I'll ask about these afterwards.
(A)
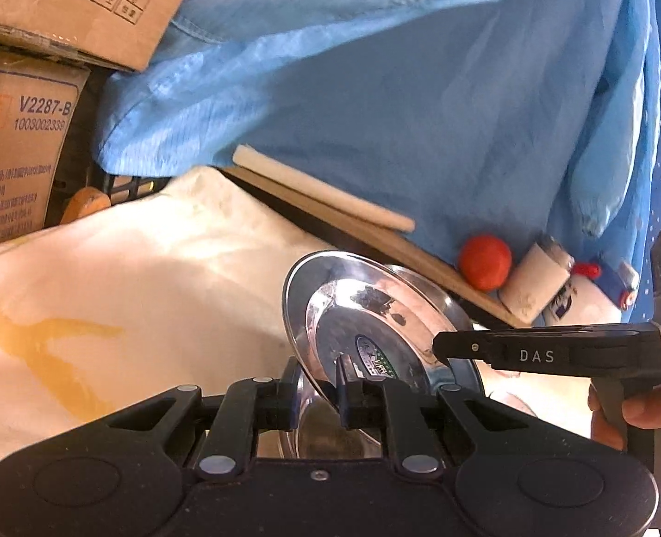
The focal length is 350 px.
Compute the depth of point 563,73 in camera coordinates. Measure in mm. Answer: about 312 mm
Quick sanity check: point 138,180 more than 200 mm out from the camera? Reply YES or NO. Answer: YES
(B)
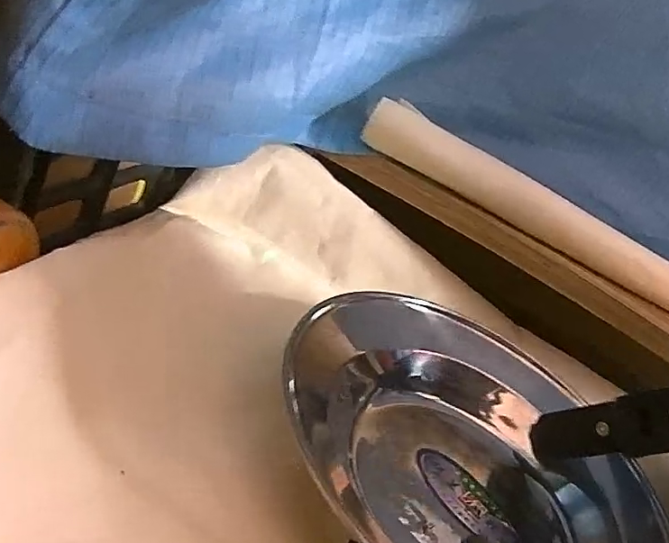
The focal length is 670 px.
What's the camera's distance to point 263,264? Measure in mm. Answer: about 294 mm
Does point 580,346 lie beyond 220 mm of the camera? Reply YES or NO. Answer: YES
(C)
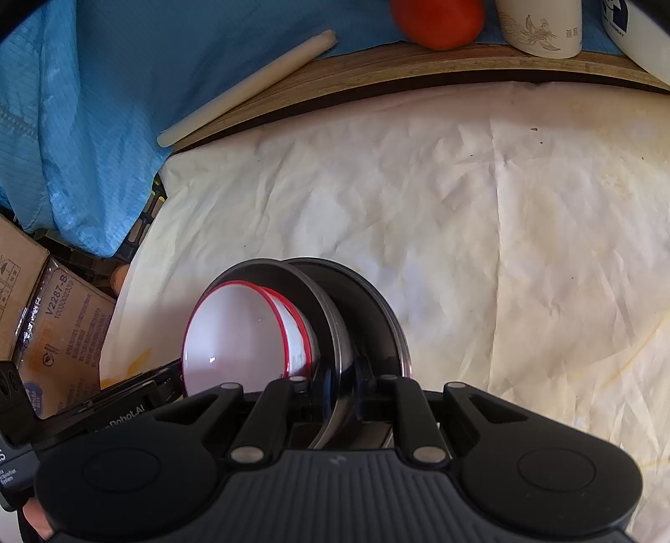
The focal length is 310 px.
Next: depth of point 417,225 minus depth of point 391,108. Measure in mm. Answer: about -33 mm
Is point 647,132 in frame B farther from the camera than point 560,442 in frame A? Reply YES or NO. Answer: YES
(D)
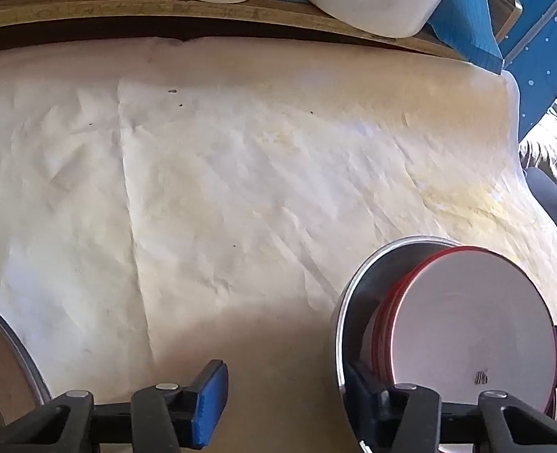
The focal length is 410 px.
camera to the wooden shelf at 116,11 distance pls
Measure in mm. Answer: about 217 mm
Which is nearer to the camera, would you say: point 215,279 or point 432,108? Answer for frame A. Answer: point 215,279
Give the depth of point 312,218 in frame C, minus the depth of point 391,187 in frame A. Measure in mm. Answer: -175 mm
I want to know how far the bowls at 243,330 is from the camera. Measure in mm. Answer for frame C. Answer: about 150 mm
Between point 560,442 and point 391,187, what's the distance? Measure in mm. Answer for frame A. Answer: about 404 mm
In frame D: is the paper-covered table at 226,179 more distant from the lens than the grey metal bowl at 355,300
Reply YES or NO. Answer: YES
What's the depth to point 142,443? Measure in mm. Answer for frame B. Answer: about 169 mm
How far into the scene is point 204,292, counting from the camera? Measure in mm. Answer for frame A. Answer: about 270 mm
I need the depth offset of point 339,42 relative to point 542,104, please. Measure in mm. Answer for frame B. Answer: about -61 mm
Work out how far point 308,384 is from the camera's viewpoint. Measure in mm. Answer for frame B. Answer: about 189 mm
